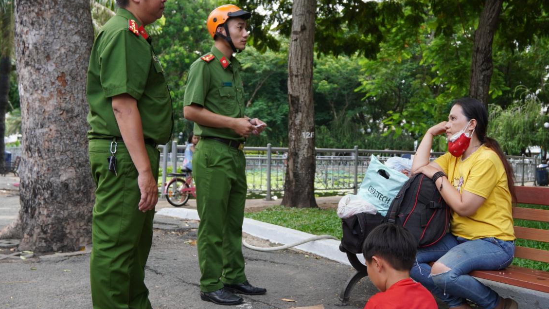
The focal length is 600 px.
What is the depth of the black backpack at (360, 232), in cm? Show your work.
Edge pixels: (341, 221), (385, 221)
True size ≈ 30.9 cm
Size in pixels = 385 − 341 = 44 px
Depth = focal length × true size ÷ size in pixels = 600 × 30.9 ÷ 44 = 421.4 cm
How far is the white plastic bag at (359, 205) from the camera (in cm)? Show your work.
Edge pixels: (336, 213), (375, 207)
True size ≈ 28.3 cm
Size in pixels = √((375 − 336)² + (213 − 207)²) = 39 px
Depth = focal length × true size ÷ size in pixels = 600 × 28.3 ÷ 39 = 435.4 cm
